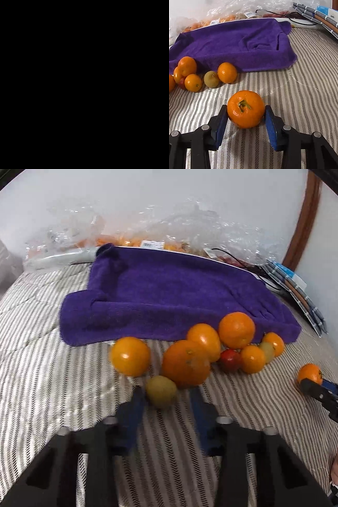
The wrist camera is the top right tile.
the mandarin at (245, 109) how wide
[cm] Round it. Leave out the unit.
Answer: 4
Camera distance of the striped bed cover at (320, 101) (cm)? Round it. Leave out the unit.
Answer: 12
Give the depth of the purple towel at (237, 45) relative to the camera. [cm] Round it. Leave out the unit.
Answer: 25
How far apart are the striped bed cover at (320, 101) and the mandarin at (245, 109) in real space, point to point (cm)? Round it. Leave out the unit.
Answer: 11
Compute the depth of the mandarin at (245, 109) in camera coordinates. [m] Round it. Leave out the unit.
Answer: 0.10
